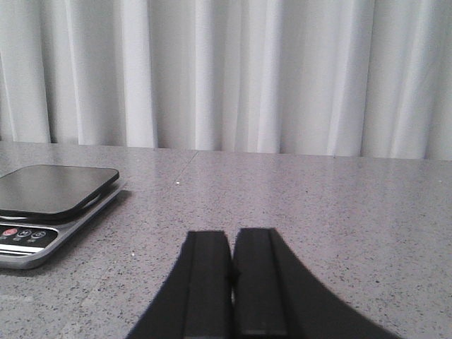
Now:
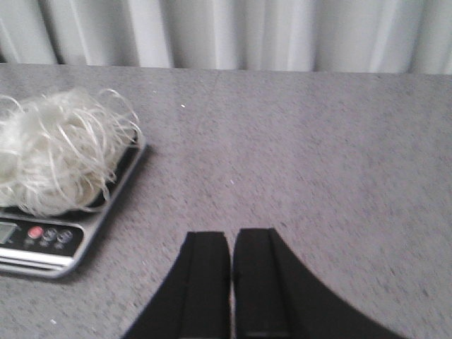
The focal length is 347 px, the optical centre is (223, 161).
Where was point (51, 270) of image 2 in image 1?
[21, 255]
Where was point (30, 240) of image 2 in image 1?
[3, 236]
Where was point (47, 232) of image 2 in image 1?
[21, 232]
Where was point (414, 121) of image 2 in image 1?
[364, 182]
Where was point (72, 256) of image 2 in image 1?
[44, 247]
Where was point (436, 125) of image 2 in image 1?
[383, 185]
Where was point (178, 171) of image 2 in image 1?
[153, 206]
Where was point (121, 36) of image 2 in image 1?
[114, 123]
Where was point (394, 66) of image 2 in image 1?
[346, 152]
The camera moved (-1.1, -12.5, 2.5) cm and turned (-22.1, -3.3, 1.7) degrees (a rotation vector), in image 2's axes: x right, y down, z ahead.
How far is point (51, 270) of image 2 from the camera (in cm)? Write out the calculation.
Same point in image 1: (21, 255)
Lens distortion: small
Corrected for the turn = (21, 255) rotated by (22.1, 3.3, -1.7) degrees = (53, 123)
Parallax in y = 123 - 270 = -147 px
Pixels from centre = 123 - 161 = -38 px
Depth = (focal length * move down - pixels from centre * move ahead) / parallax = (347 * (-12.5) - (-38) * 2.5) / (-147) = (-4337.5 - (-95)) / (-147) = -4242.5 / (-147) = 28.9 cm
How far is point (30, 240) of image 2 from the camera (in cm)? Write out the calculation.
Same point in image 1: (3, 236)
Lens distortion: small
Corrected for the turn = (3, 236) rotated by (22.1, 3.3, -1.7) degrees = (33, 106)
Parallax in y = 106 - 240 = -134 px
Pixels from centre = 106 - 161 = -55 px
Depth = (focal length * move down - pixels from centre * move ahead) / parallax = (347 * (-12.5) - (-55) * 2.5) / (-134) = (-4337.5 - (-137.5)) / (-134) = -4200 / (-134) = 31.3 cm
